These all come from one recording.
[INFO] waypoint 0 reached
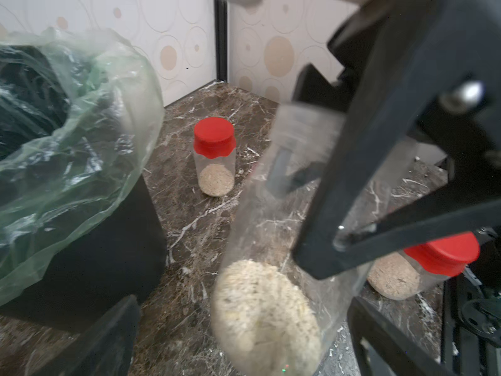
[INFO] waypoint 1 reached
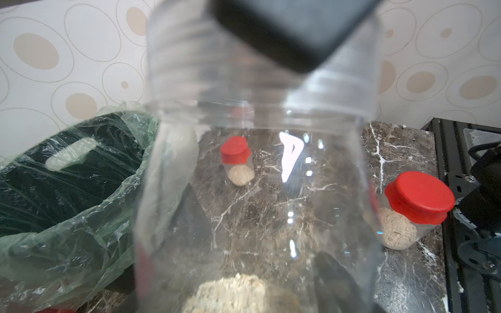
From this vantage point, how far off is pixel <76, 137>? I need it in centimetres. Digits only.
26.4
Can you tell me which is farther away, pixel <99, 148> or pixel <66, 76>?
pixel <66, 76>
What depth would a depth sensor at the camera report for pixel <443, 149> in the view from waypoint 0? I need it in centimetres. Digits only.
6.9
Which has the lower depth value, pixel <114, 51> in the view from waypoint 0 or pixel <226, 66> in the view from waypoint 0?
pixel <114, 51> in the view from waypoint 0
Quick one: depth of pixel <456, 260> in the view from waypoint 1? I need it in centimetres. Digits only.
29.3
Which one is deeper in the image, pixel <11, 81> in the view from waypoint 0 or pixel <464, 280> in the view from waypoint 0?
pixel <464, 280> in the view from waypoint 0
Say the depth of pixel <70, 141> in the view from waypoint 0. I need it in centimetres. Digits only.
11.7
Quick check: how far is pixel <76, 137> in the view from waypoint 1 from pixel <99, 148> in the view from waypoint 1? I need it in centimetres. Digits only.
3.2
